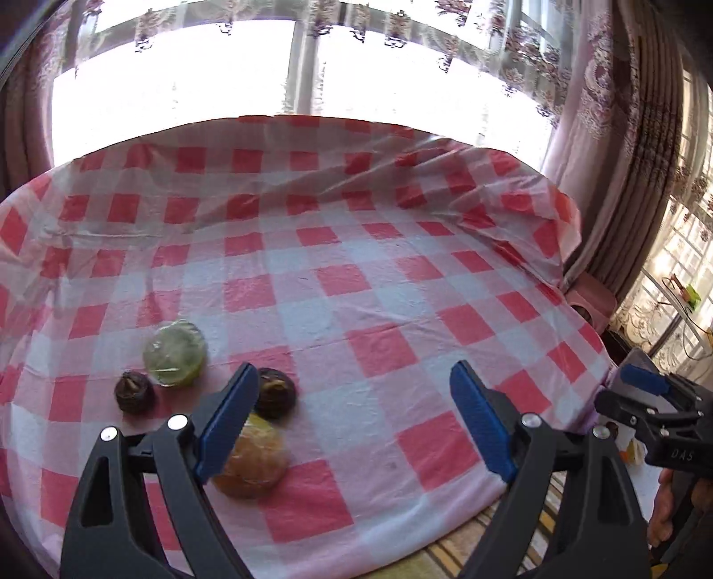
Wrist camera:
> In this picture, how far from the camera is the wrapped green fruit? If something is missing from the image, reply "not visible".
18.2cm.
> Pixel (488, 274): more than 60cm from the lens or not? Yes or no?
No.
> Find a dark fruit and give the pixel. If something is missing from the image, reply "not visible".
(134, 392)
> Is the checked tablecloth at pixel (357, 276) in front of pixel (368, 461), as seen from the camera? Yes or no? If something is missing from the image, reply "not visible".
No.
